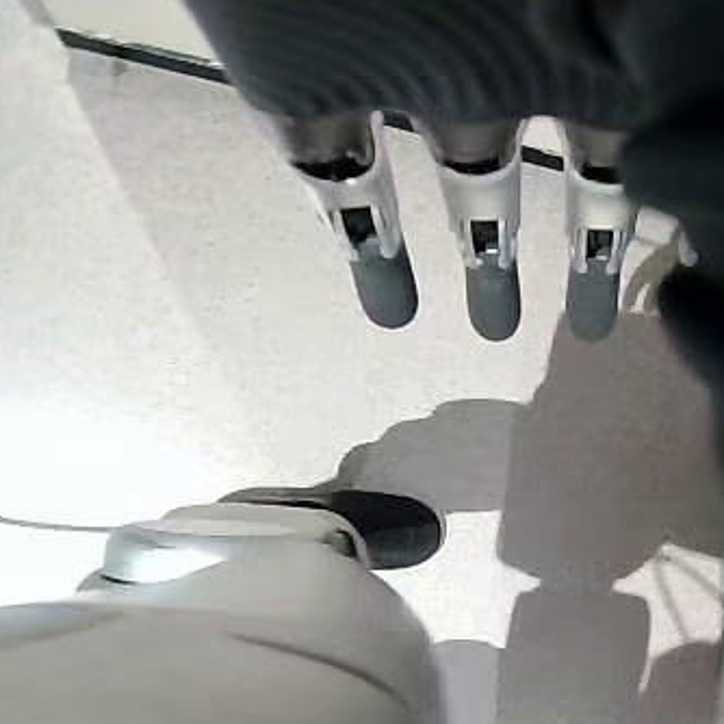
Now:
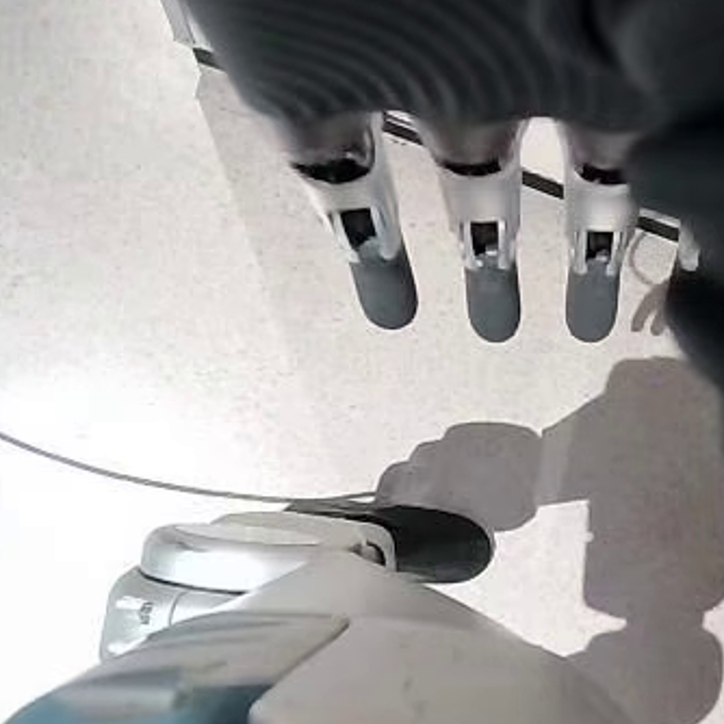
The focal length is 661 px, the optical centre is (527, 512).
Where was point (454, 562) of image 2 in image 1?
[400, 547]
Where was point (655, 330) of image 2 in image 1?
hidden
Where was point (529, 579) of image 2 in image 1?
[489, 550]
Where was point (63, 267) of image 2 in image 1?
out of view
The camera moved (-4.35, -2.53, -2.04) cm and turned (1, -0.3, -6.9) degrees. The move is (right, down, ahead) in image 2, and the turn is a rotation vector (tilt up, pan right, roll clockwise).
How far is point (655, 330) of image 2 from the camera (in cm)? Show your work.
In image 1: hidden, so can't triangulate
Depth ≈ 70.1 cm
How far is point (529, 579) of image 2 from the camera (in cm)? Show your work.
In image 1: (489, 550)
Lens distortion: small
Without the rotation = (489, 550) rotated by (-1, 0.3, 6.9) degrees = (487, 557)
Shift in x = 487 − 529 = -42 px
Pixels from centre = 487 − 527 = -40 px
Depth = (focal length × move right − pixels from centre × move ahead) / shift = (661 × (-4.35) − (-40) × (-2.04)) / (-42) = (-2875.35 − 81.6) / (-42) = -2956.95 / (-42) = 70.4 cm
